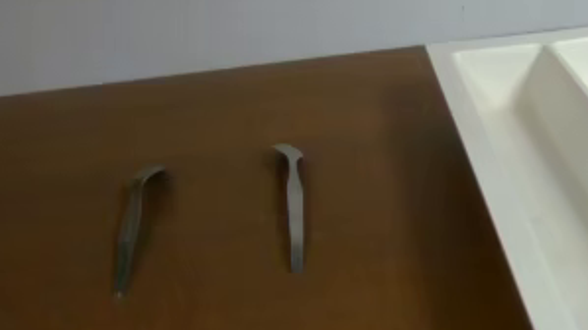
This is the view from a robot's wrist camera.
Which has the lower depth value, the spot at column 227, row 46 or the spot at column 496, row 75? Use a full sentence.

Out of the spot at column 227, row 46 and the spot at column 496, row 75, closest to the camera is the spot at column 496, row 75.

how far is the spot at column 16, row 10 from the spot at column 345, row 171 in real life
Use a full sentence.

Going straight from the spot at column 345, row 171 to the spot at column 16, row 10 covers 34.7 cm.

The spot at column 585, row 224 and the spot at column 345, row 171: which one is nearer to the camera? Use a full sentence.

The spot at column 585, row 224 and the spot at column 345, row 171 differ in depth, and the closer of them is the spot at column 585, row 224.

Work out how far the spot at column 16, row 10 is from the camera's viewpoint. Use a full sentence.

The camera's distance to the spot at column 16, row 10 comes out to 60.9 cm.

depth from camera for the spot at column 120, row 321
Use a full sentence.

From the lens, the spot at column 120, row 321 is about 36.5 cm away.

I'm wondering how far the spot at column 205, row 234 is from the spot at column 496, row 75. Use a full sentence.

A straight line from the spot at column 496, row 75 to the spot at column 205, row 234 would be 24.7 cm long.

